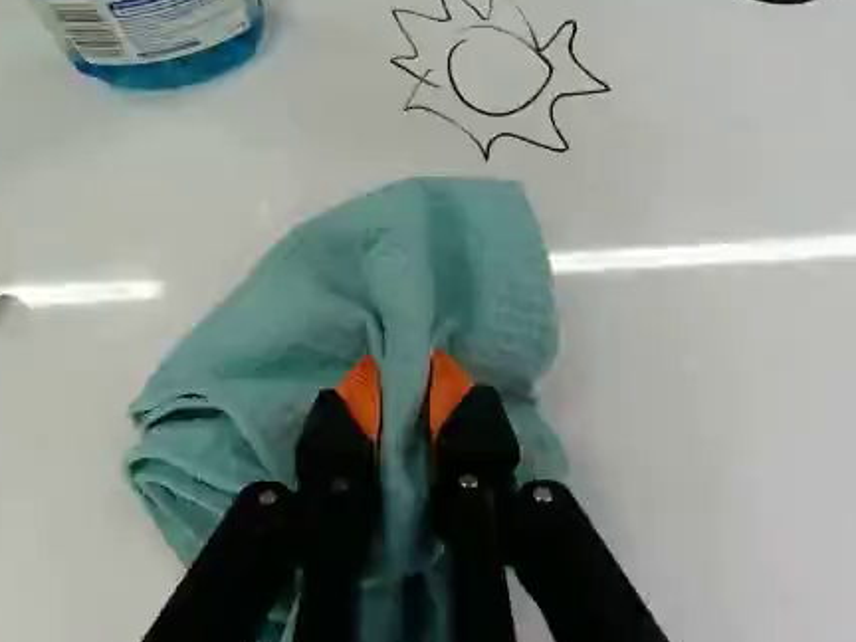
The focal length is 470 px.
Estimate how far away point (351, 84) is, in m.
0.280
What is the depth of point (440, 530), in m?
0.122
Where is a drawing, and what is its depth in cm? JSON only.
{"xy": [482, 68], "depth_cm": 28.4}
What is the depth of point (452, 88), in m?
0.279
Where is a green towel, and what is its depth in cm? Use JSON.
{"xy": [419, 266], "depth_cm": 16.3}
